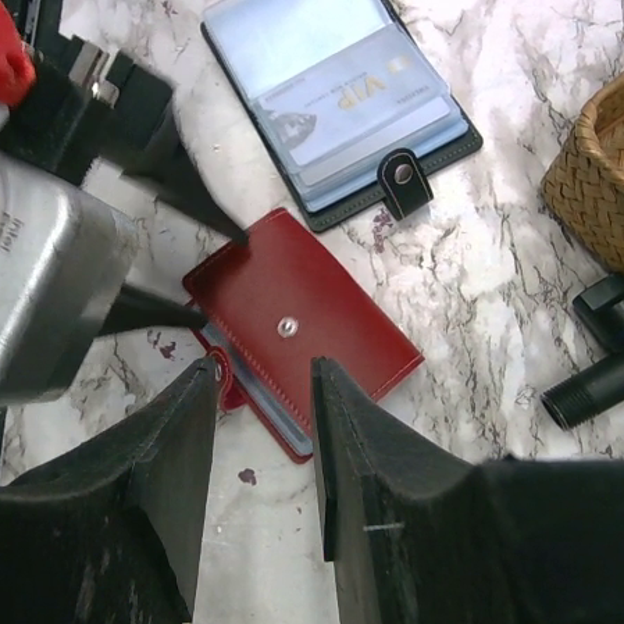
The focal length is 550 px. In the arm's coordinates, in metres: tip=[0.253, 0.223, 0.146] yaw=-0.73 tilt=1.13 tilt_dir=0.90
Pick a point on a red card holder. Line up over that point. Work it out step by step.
Red card holder: pixel (280, 303)
Going straight down, the gripper lands at: (303, 399)
Gap right in the picture ≈ -0.010 m
Gap up in the picture ≈ 0.044 m
Picture right, in the arm's axes = (cos(yaw), sin(yaw)) = (cos(-0.73), sin(-0.73)) = (0.745, -0.667)
Picture up, in the arm's axes = (-sin(yaw), cos(yaw)) = (0.667, 0.745)
Move = gap right · picture right + gap up · picture up = -0.010 · (0.745, -0.667) + 0.044 · (0.667, 0.745) = (0.022, 0.039) m
Goal = tip + move = (0.253, 0.223) + (0.022, 0.039) = (0.275, 0.262) m
Length of the move = √(0.022² + 0.039²) = 0.045 m
Lined up before moving (within 0.02 m)? 0.045 ≥ 0.02, so no
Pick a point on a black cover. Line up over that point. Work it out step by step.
Black cover: pixel (324, 220)
Going straight down, the gripper lands at: (303, 399)
Gap right in the picture ≈ 0.010 m
Gap up in the picture ≈ 0.096 m
Picture right, in the arm's axes = (cos(yaw), sin(yaw)) = (cos(-0.73), sin(-0.73)) = (0.745, -0.667)
Picture up, in the arm's axes = (-sin(yaw), cos(yaw)) = (0.667, 0.745)
Move = gap right · picture right + gap up · picture up = 0.010 · (0.745, -0.667) + 0.096 · (0.667, 0.745) = (0.071, 0.065) m
Goal = tip + move = (0.253, 0.223) + (0.071, 0.065) = (0.324, 0.288) m
Length of the move = √(0.071² + 0.065²) = 0.096 m
Lined up before moving (within 0.02 m)? 0.096 ≥ 0.02, so no
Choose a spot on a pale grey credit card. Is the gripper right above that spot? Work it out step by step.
Pale grey credit card: pixel (373, 82)
Going straight down, the gripper lands at: (303, 399)
Gap right in the picture ≈ 0.039 m
Gap up in the picture ≈ 0.171 m
Picture right, in the arm's axes = (cos(yaw), sin(yaw)) = (cos(-0.73), sin(-0.73)) = (0.745, -0.667)
Picture up, in the arm's axes = (-sin(yaw), cos(yaw)) = (0.667, 0.745)
Move = gap right · picture right + gap up · picture up = 0.039 · (0.745, -0.667) + 0.171 · (0.667, 0.745) = (0.143, 0.101) m
Goal = tip + move = (0.253, 0.223) + (0.143, 0.101) = (0.396, 0.324) m
Length of the move = √(0.143² + 0.101²) = 0.175 m
Lined up (within 0.02 m)? 0.175 ≥ 0.02, so no
